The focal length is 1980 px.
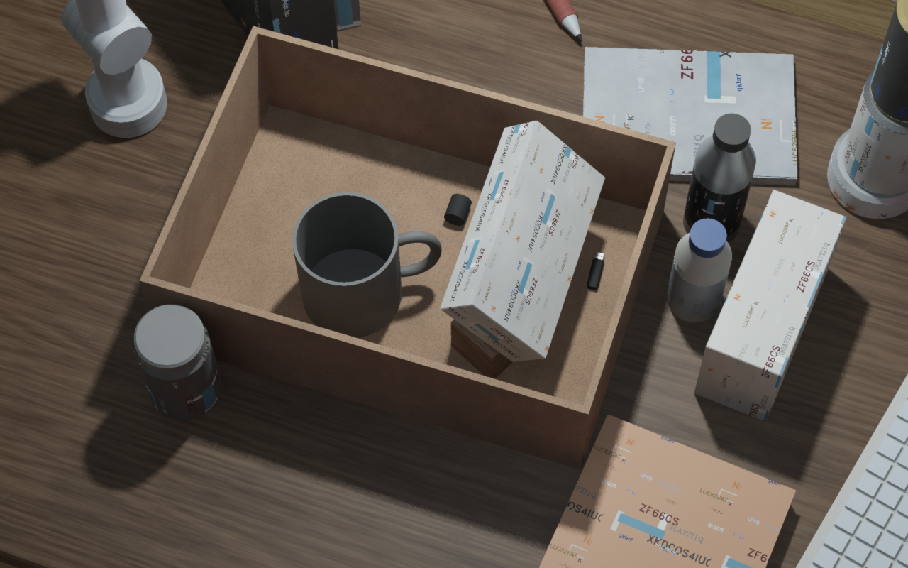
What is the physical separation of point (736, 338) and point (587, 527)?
19.6 cm

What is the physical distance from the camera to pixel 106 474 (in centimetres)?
166.3

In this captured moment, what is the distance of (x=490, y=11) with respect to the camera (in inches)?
73.60

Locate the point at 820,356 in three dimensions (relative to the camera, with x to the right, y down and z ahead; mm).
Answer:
(316, 63, 1706)

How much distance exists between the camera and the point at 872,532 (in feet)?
5.30

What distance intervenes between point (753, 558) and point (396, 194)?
0.46 metres

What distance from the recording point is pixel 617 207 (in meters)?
1.77

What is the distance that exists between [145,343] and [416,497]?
0.26m

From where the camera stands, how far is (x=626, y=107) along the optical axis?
1.80 m

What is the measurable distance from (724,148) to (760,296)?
0.410 ft

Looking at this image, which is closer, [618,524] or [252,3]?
[618,524]

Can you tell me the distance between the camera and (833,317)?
1723mm

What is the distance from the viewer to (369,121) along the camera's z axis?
1789 millimetres

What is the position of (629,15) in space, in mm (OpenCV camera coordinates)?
(165, -253, 1866)

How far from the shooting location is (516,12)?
186.9cm

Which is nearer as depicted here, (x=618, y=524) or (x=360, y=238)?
(x=618, y=524)
